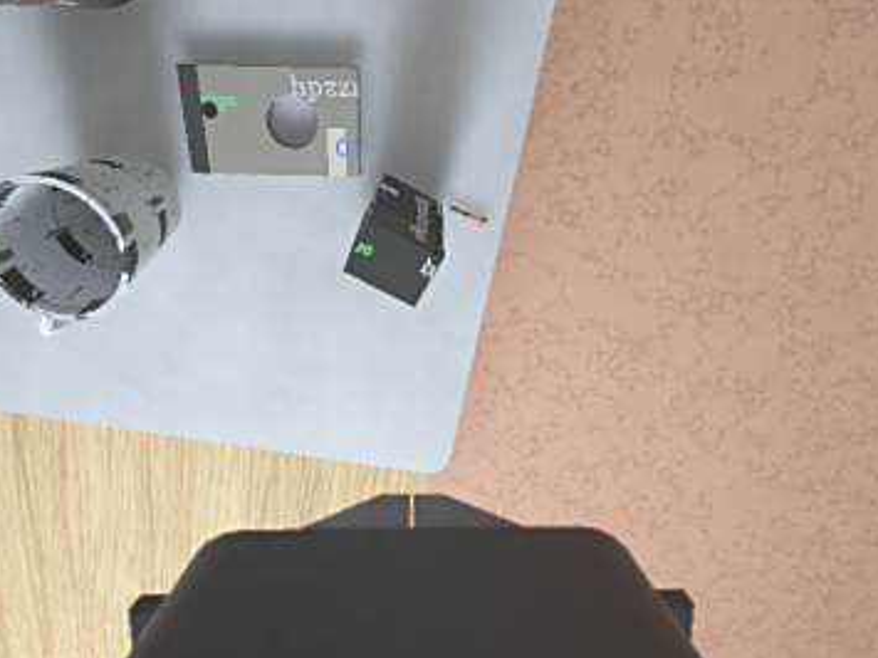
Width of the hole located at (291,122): 33 mm
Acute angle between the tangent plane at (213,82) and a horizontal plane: 0 degrees
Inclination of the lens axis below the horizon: 64 degrees
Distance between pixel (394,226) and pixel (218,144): 149 mm
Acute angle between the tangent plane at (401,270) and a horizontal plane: 0 degrees
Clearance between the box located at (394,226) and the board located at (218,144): 14 mm
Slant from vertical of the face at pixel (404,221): 1 degree
